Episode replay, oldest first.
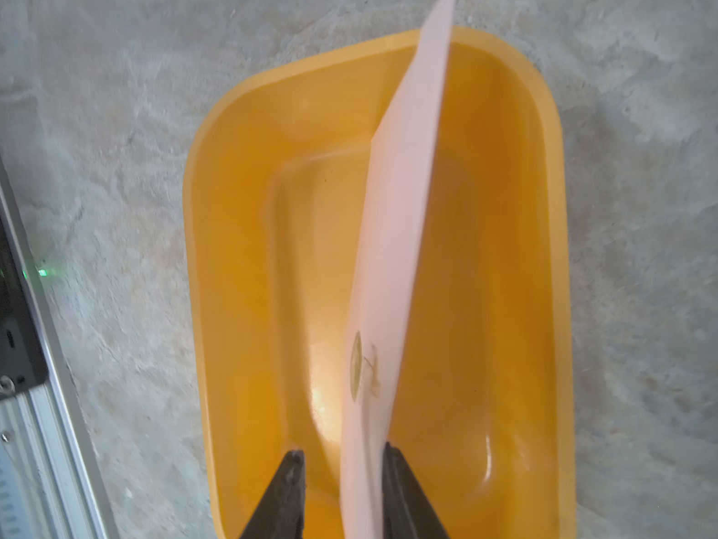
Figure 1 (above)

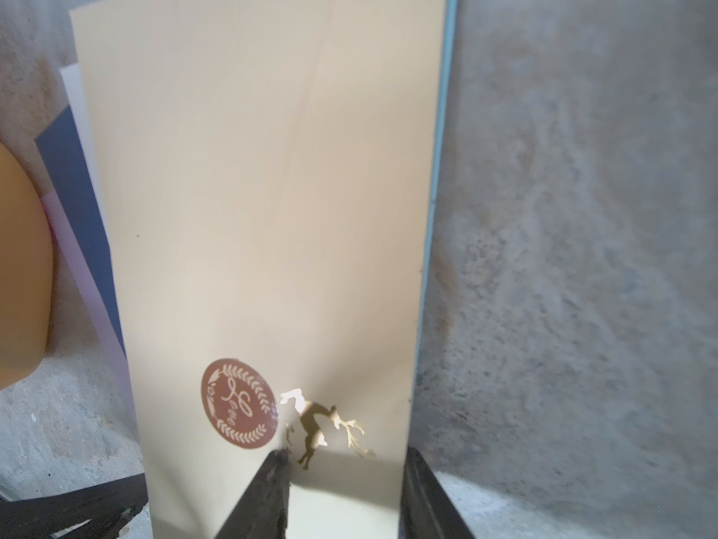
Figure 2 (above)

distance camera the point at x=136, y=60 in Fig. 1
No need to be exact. 10 inches
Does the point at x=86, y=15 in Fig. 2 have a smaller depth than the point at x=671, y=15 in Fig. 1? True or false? True
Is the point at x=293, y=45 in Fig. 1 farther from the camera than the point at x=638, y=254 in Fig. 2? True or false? True
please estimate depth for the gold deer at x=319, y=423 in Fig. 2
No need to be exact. 4 inches
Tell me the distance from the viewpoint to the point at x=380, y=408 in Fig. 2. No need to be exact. 3 inches
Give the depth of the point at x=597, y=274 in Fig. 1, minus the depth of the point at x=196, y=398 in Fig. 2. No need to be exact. 3 inches
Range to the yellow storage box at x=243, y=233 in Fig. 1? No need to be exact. 8 inches
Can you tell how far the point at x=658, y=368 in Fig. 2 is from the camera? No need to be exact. 3 inches
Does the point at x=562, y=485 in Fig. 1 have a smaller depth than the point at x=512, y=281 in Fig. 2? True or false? False
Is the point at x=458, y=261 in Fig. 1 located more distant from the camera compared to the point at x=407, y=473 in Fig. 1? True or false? True
